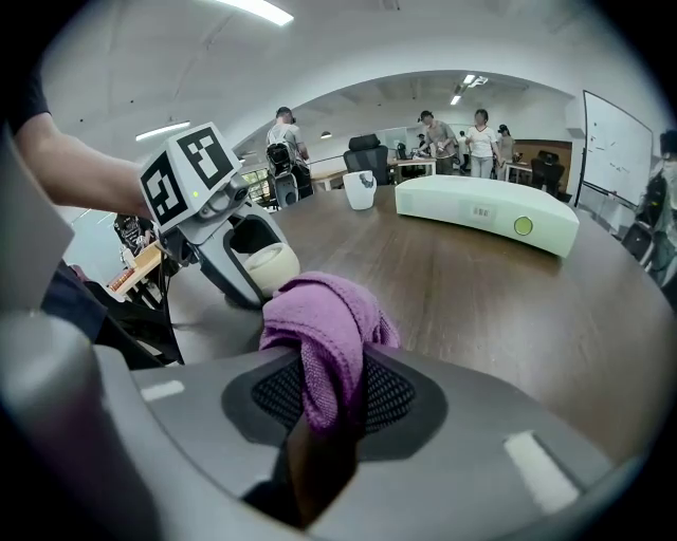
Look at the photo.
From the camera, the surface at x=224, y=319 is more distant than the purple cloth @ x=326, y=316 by 0.083 meters.
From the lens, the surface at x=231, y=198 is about 0.142 meters away.
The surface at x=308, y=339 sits 0.079 meters from the camera.
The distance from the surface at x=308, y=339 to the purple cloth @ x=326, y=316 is 0.016 meters.
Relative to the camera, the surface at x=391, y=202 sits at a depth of 0.418 meters.
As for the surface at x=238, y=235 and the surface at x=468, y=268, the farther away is the surface at x=238, y=235.
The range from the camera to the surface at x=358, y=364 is 0.083 meters.
